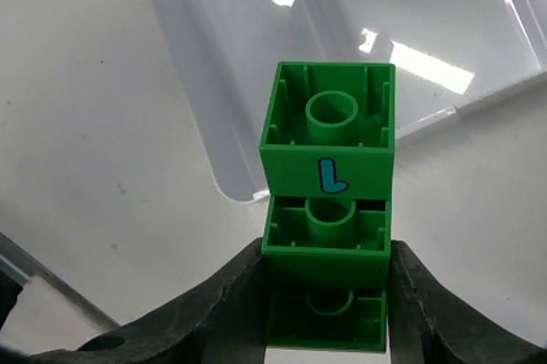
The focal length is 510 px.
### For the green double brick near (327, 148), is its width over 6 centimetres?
no

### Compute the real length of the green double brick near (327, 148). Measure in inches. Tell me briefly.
The object referred to as the green double brick near (327, 148) is roughly 3.0 inches long.

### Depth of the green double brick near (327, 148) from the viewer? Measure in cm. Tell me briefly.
Measured from the camera, the green double brick near (327, 148) is 12.1 centimetres away.

